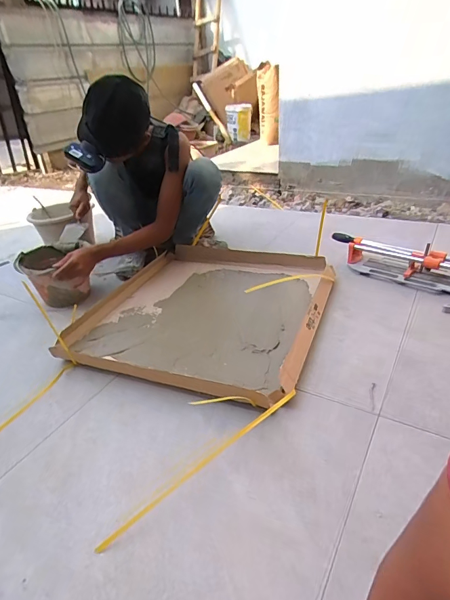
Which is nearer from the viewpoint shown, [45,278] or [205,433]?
[205,433]

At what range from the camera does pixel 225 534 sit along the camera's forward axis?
1.970 ft

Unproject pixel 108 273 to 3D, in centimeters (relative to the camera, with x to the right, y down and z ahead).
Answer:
(-44.2, -9.9, 143.6)

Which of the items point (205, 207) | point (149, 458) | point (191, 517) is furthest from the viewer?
point (205, 207)

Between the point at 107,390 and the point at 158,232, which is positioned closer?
the point at 107,390

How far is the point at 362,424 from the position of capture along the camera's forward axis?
0.763 meters

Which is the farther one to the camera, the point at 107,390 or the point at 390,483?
the point at 107,390

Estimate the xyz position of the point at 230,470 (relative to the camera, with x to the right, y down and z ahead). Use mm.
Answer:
(11, 311, 693)

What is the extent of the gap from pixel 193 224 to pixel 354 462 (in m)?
0.994

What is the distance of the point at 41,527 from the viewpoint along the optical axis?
0.638 metres

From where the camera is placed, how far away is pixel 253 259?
1.345 metres

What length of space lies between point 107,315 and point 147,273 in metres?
0.252

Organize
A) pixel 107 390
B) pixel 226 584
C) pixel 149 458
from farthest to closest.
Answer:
pixel 107 390
pixel 149 458
pixel 226 584

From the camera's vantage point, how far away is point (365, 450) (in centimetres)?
70.8

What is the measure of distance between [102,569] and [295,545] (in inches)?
11.63

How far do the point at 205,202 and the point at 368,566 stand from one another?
1083mm

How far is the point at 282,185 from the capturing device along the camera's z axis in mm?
2277

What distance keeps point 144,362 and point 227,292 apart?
415 mm

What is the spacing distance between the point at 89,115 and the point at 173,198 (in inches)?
16.72

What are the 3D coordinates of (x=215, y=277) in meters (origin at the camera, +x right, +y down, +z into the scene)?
(-0.032, -0.079, 1.325)

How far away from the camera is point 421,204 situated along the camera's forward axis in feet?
6.487

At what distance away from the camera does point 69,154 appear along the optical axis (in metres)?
1.003

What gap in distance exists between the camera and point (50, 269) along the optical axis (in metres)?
1.158
